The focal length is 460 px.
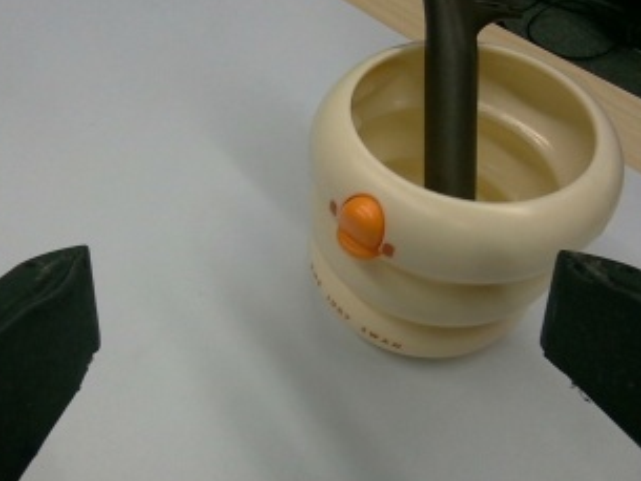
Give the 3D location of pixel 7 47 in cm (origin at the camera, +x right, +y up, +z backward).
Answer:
(-24.6, 15.2, -33.3)

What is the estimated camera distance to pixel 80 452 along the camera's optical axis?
180mm

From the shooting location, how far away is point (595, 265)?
8.5 centimetres

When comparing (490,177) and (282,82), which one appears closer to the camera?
(490,177)

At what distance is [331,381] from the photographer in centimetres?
20.2

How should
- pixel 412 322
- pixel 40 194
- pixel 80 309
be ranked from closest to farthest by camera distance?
1. pixel 80 309
2. pixel 412 322
3. pixel 40 194

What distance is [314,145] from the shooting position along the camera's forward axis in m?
0.158

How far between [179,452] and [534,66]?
0.201m

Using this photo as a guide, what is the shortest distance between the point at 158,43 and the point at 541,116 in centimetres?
28.4

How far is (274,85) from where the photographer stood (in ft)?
1.031

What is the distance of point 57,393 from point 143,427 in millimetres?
135

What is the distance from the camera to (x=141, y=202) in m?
0.253

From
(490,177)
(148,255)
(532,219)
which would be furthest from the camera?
(148,255)

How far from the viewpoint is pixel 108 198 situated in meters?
0.254

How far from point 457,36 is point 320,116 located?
5.3 cm

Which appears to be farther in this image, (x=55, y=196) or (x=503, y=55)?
(x=55, y=196)

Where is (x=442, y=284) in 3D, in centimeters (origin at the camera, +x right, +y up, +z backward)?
(4.0, -1.5, -15.5)

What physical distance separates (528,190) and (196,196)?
0.168 m

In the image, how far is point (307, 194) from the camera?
261mm

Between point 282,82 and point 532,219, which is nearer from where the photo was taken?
point 532,219

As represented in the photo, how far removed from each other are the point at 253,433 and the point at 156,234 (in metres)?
0.117

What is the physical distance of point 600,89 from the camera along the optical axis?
35.0 cm

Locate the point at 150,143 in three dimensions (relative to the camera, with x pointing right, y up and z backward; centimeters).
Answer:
(-10.8, 6.1, -27.9)
